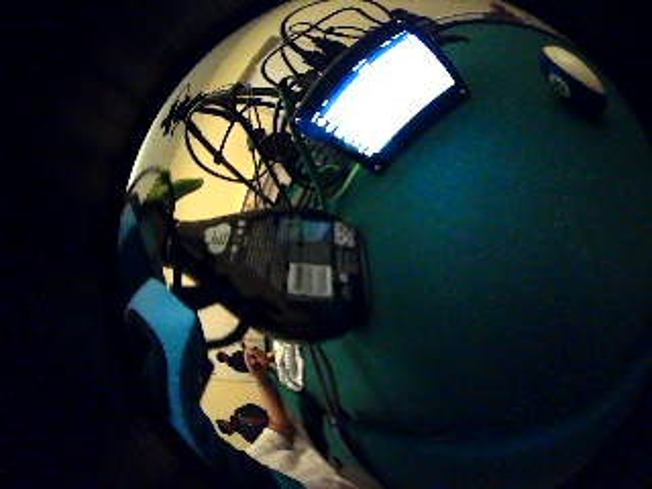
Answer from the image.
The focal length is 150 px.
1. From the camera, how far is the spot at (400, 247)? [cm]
12.2 cm from the camera.
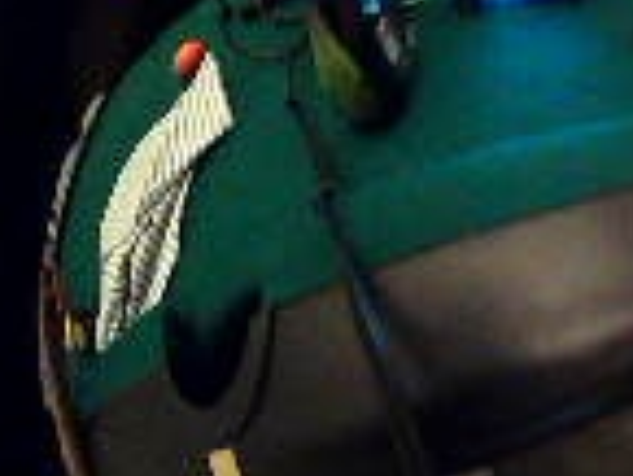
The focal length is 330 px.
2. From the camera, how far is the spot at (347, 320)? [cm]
17.7 cm from the camera.
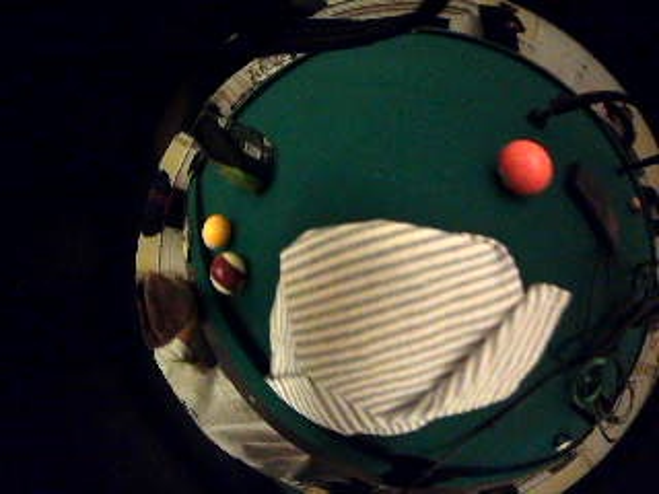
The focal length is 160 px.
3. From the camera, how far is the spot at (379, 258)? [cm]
13.0 cm from the camera.
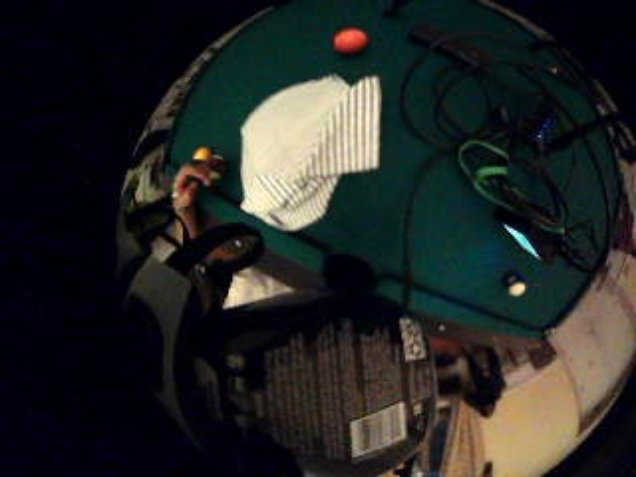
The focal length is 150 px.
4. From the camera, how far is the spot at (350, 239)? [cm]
33.5 cm from the camera.
